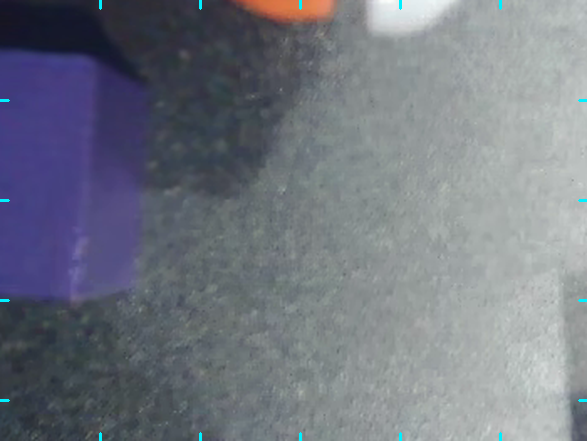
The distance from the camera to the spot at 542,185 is 6.2 inches.
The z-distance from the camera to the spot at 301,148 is 6.3 inches.
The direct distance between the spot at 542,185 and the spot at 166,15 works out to 2.4 inches.
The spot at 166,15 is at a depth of 6.4 inches.
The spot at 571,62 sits 6.1 inches from the camera.
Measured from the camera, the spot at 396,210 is 6.3 inches away.
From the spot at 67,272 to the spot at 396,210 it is 2.0 inches.
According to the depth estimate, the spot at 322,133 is 6.3 inches from the camera.
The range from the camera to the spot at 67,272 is 5.2 inches.
